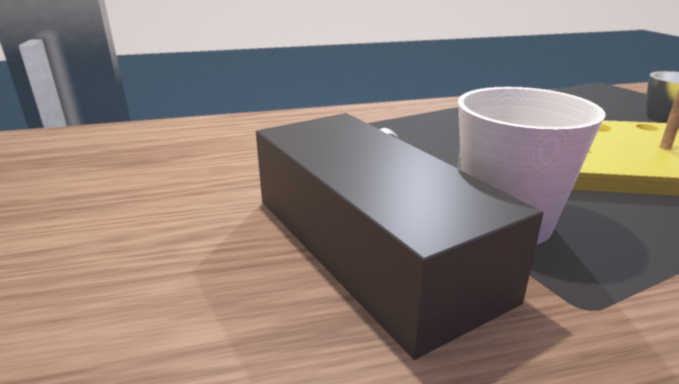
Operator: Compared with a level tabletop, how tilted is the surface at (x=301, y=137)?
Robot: 0 degrees
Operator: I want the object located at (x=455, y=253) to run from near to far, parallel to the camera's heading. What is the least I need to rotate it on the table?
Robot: 31 degrees
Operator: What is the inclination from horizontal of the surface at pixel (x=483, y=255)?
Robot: 90 degrees
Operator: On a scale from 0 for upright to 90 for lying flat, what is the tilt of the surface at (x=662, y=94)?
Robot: 9 degrees
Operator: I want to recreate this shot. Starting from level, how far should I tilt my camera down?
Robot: 28 degrees
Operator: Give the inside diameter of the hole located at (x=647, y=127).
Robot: 2.2 centimetres
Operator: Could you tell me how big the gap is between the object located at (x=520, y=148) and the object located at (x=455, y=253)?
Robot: 2.2 centimetres
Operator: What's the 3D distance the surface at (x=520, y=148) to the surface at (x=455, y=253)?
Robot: 10.1 centimetres
